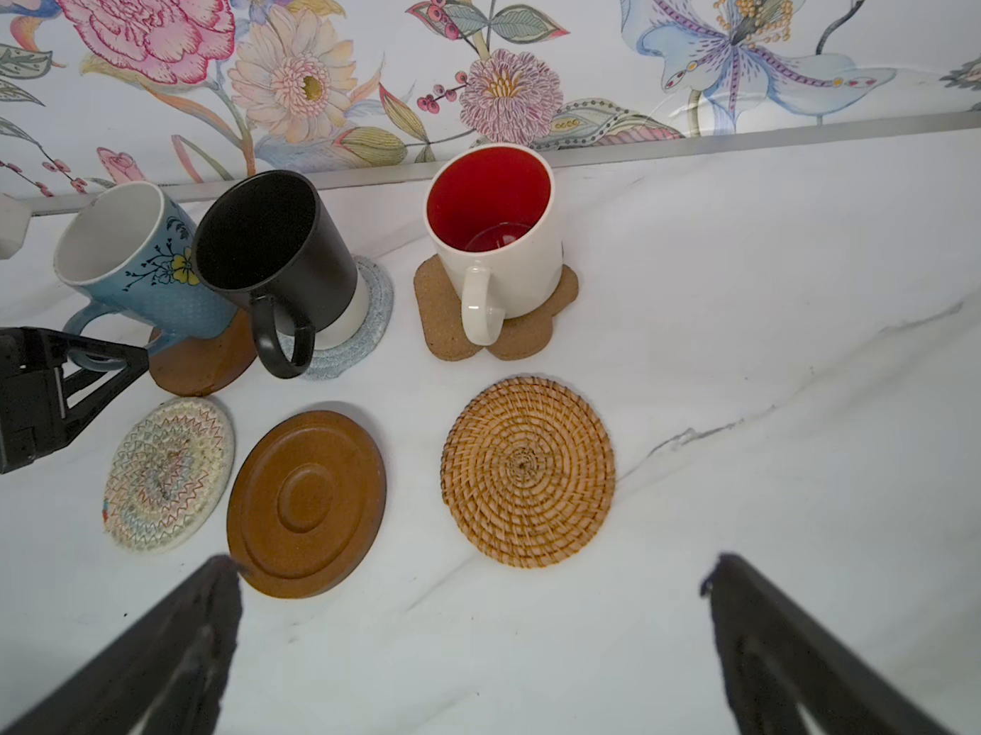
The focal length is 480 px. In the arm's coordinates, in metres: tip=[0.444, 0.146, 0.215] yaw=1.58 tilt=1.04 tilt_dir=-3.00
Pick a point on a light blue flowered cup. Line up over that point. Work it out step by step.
Light blue flowered cup: at (143, 255)
Where the gripper would land: (552, 621)
Error right in the picture ≈ -0.233 m
Error up in the picture ≈ 0.181 m
Picture right, in the arm's axes = (cos(yaw), sin(yaw)) = (cos(1.58), sin(1.58)) = (-0.009, 1.000)
Picture up, in the arm's axes = (-sin(yaw), cos(yaw)) = (-1.000, -0.009)
Move = error right × picture right + error up × picture up = -0.233 × (-0.009, 1.000) + 0.181 × (-1.000, -0.009) = (-0.179, -0.235) m
New position = tip + move = (0.444, 0.146) + (-0.179, -0.235) = (0.265, -0.089) m
Distance to move = √((-0.179)² + (-0.235)²) = 0.295 m
Lined up already (within 0.02 m)? 0.295 ≥ 0.02, so no
